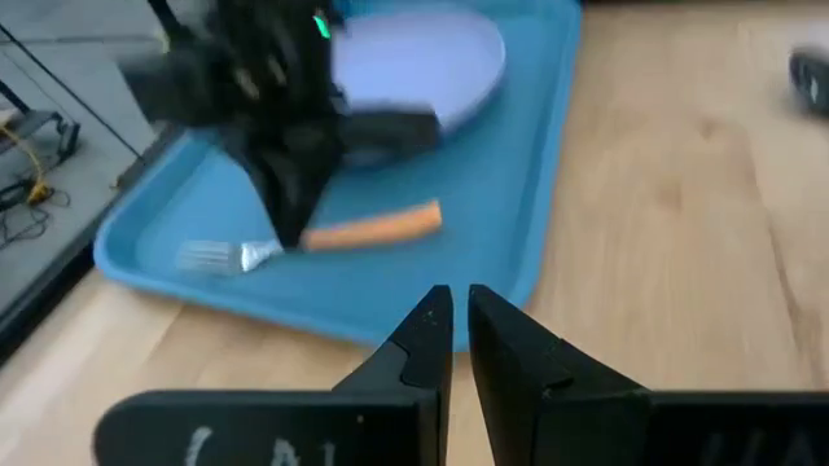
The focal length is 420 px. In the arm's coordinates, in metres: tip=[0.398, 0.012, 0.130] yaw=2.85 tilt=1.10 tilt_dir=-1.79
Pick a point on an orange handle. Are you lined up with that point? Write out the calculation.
Orange handle: at (398, 227)
Where the gripper would land if it went straight down: (482, 460)
Offset right in the picture ≈ -0.044 m
Offset up in the picture ≈ 0.154 m
Picture right, in the arm's axes = (cos(yaw), sin(yaw)) = (cos(2.85), sin(2.85)) = (-0.958, 0.287)
Picture up, in the arm's axes = (-sin(yaw), cos(yaw)) = (-0.287, -0.958)
Move = offset right · picture right + offset up · picture up = -0.044 · (-0.958, 0.287) + 0.154 · (-0.287, -0.958) = (-0.002, -0.160) m
New position = tip + move = (0.398, 0.012) + (-0.002, -0.160) = (0.396, -0.148) m
Length of the move = √((-0.002)² + (-0.160)²) = 0.160 m
Lined up (within 0.02 m)? 0.160 ≥ 0.02, so no
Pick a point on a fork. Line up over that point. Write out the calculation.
Fork: at (216, 258)
Where the gripper would land if it went straight down: (482, 460)
Offset right in the picture ≈ -0.195 m
Offset up in the picture ≈ 0.155 m
Picture right, in the arm's axes = (cos(yaw), sin(yaw)) = (cos(2.85), sin(2.85)) = (-0.958, 0.287)
Picture up, in the arm's axes = (-sin(yaw), cos(yaw)) = (-0.287, -0.958)
Move = offset right · picture right + offset up · picture up = -0.195 · (-0.958, 0.287) + 0.155 · (-0.287, -0.958) = (0.142, -0.204) m
New position = tip + move = (0.398, 0.012) + (0.142, -0.204) = (0.540, -0.192) m
Length of the move = √(0.142² + (-0.204)²) = 0.249 m
Already lined up (within 0.02 m)? 0.249 ≥ 0.02, so no
